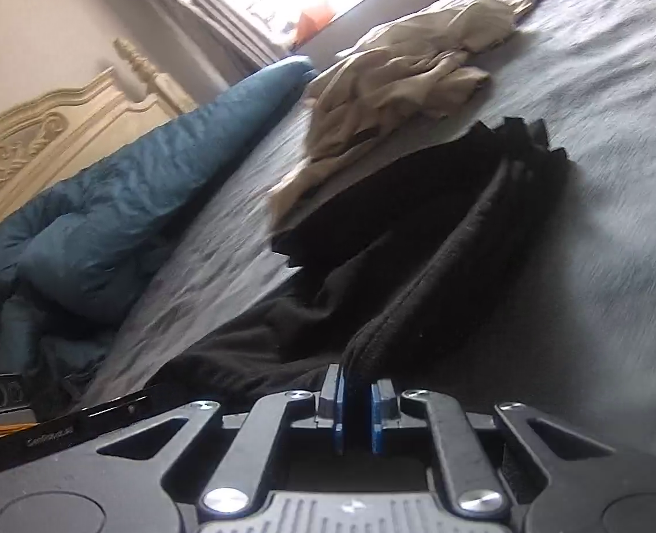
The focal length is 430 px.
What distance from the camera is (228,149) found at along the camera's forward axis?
120.1 cm

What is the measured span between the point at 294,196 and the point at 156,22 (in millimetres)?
2042

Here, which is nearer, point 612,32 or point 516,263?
point 516,263

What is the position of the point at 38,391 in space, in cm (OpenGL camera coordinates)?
(-69.2, -29.0, -82.6)

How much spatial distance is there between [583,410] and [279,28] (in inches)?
97.34

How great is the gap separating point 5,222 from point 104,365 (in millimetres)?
696

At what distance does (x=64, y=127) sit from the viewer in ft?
4.645

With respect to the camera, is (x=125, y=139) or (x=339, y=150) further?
(x=125, y=139)

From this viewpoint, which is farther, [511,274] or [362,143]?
[362,143]

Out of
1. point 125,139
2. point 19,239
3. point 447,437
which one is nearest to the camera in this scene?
point 447,437

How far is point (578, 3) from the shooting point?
0.440 meters

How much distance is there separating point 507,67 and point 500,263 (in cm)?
36.0

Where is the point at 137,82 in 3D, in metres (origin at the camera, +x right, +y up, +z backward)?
(-0.913, 0.870, -1.775)

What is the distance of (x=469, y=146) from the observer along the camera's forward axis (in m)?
0.239

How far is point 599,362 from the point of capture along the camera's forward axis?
160 millimetres

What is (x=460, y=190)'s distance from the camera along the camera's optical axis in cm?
24.7

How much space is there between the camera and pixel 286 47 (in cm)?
209.8

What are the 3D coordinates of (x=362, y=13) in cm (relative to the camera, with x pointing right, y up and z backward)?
(15.5, 126.2, -188.8)

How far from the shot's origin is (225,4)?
1.915 m

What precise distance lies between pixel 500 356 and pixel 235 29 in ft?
7.299

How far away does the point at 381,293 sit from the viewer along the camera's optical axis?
257mm

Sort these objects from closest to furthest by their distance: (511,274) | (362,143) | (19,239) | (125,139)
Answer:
(511,274)
(362,143)
(19,239)
(125,139)

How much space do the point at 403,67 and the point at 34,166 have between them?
1.420 metres
